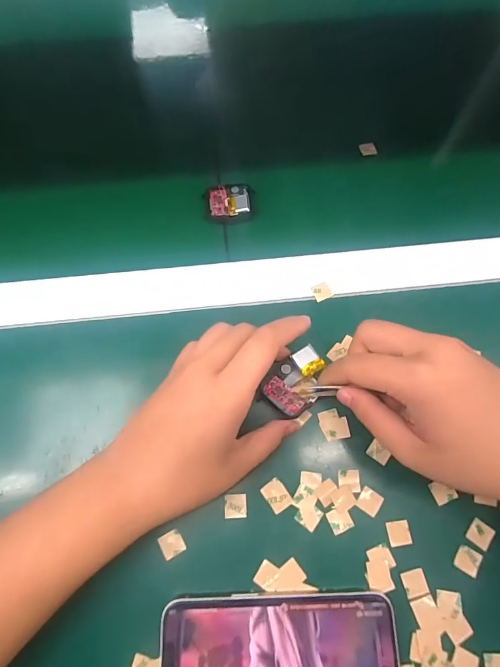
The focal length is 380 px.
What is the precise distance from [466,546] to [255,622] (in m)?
0.15

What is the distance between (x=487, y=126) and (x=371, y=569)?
0.83 meters

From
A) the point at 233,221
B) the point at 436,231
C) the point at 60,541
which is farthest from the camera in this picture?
the point at 436,231

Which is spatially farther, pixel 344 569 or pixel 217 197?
pixel 217 197

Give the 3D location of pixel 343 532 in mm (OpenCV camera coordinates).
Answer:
(64, 137, 262)

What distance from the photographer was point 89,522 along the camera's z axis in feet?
0.68

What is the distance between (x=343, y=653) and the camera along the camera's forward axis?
0.23 metres

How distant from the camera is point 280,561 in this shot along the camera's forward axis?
25.7cm

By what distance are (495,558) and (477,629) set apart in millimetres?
45

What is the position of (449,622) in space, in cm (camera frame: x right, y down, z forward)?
(12.9, 18.7, 24.5)

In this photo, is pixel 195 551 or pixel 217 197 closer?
pixel 195 551

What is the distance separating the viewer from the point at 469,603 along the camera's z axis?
0.819 ft

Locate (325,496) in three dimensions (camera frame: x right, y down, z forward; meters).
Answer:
(0.053, 0.114, 0.267)

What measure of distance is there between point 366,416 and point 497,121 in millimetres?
785

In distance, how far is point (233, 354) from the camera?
232 mm

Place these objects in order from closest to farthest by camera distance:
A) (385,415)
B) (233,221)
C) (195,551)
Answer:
(385,415)
(195,551)
(233,221)

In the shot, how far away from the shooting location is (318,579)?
253 mm

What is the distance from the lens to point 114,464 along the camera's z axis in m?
0.22

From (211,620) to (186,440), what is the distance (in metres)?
0.12

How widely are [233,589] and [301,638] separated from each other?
49 mm

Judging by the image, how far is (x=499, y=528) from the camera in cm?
26.3

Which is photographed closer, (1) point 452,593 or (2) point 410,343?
(2) point 410,343

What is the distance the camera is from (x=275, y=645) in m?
0.23
